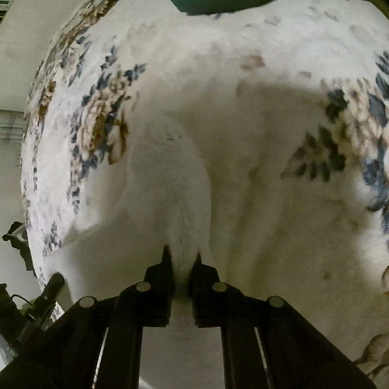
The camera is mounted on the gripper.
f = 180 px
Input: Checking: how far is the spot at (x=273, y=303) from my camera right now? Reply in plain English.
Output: The camera depth at the spot at (x=273, y=303) is 6.1 cm.
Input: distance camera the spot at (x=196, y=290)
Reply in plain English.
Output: Looking through the camera, the spot at (x=196, y=290) is about 7.4 cm away.
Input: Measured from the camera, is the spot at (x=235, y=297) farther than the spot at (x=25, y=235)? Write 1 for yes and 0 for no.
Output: 0
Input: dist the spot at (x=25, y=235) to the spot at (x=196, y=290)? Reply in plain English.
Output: The distance of the spot at (x=25, y=235) from the spot at (x=196, y=290) is about 167.6 cm.
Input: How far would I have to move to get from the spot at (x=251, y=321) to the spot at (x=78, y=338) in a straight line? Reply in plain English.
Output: A straight line from the spot at (x=251, y=321) to the spot at (x=78, y=338) would be 6.2 cm long.
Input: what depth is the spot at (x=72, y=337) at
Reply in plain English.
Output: The distance between the lens and the spot at (x=72, y=337) is 3.7 cm.
